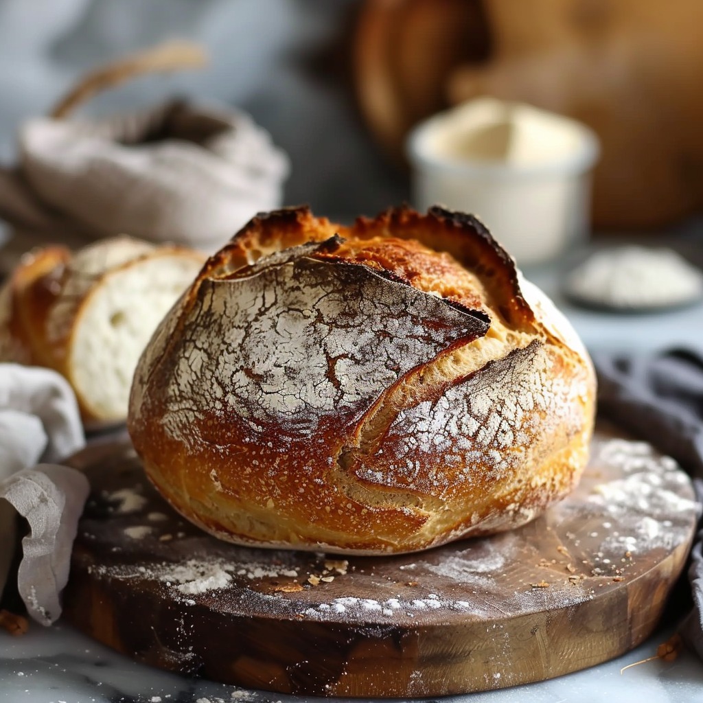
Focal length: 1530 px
- How long is the wooden cutting board located at column 384, row 598?
- 28.1 cm.
- To pick up the rustic boule bread located at column 363, row 386, how wide is it across?
- 21.4 cm.
- Can you tell how far the wooden cutting board located at column 384, row 598 is from the camera?
- 69.0 cm.
- Please tell me the depth of the rustic boule bread located at column 363, row 386 as seen from the camera.
- 69.5 cm.
